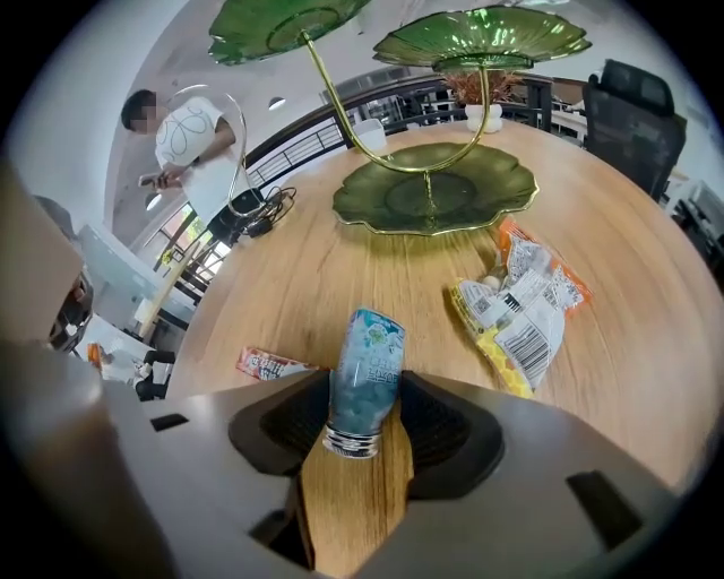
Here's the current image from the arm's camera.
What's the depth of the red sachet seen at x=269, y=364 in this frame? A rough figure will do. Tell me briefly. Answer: The red sachet seen at x=269, y=364 appears at a camera distance of 5 inches.
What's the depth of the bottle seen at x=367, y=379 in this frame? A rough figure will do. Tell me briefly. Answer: The bottle seen at x=367, y=379 appears at a camera distance of 3 inches.
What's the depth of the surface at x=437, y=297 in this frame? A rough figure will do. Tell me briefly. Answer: The surface at x=437, y=297 appears at a camera distance of 5 inches.
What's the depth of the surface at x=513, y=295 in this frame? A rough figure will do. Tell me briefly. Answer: The surface at x=513, y=295 appears at a camera distance of 3 inches.
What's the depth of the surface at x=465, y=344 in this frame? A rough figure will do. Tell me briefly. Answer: The surface at x=465, y=344 appears at a camera distance of 4 inches.
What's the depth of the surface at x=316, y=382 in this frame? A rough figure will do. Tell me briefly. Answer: The surface at x=316, y=382 appears at a camera distance of 3 inches.
